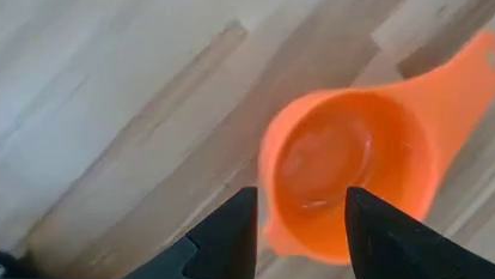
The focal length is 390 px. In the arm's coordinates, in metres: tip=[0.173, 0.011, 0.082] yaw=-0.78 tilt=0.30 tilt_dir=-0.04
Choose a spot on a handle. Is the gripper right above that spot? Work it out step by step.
Handle: pixel (448, 95)
Spot straight below the gripper: (250, 147)
Error right in the picture: about 0.085 m
Error up in the picture: about 0.028 m
Picture right, in the arm's axes = (cos(yaw), sin(yaw)) = (cos(-0.78), sin(-0.78)) = (0.711, -0.703)
Picture up, in the arm's axes = (-sin(yaw), cos(yaw)) = (0.703, 0.711)
Move = error right * picture right + error up * picture up = 0.085 * (0.711, -0.703) + 0.028 * (0.703, 0.711) = (0.080, -0.040) m
Target = tip + move = (0.173, 0.011) + (0.080, -0.040) = (0.253, -0.029) m
Distance to move = sqrt(0.080^2 + (-0.040)^2) = 0.089 m
Lined up (within 0.02 m)? 0.089 >= 0.02, so no
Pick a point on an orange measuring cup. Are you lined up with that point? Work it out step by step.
Orange measuring cup: pixel (377, 137)
Spot straight below the gripper: (250, 147)
Error right in the picture: about 0.065 m
Error up in the picture: about 0.005 m
Picture right, in the arm's axes = (cos(yaw), sin(yaw)) = (cos(-0.78), sin(-0.78)) = (0.711, -0.703)
Picture up, in the arm's axes = (-sin(yaw), cos(yaw)) = (0.703, 0.711)
Move = error right * picture right + error up * picture up = 0.065 * (0.711, -0.703) + 0.005 * (0.703, 0.711) = (0.050, -0.042) m
Target = tip + move = (0.173, 0.011) + (0.050, -0.042) = (0.223, -0.031) m
Distance to move = sqrt(0.050^2 + (-0.042)^2) = 0.065 m
Lined up (within 0.02 m)? 0.065 >= 0.02, so no
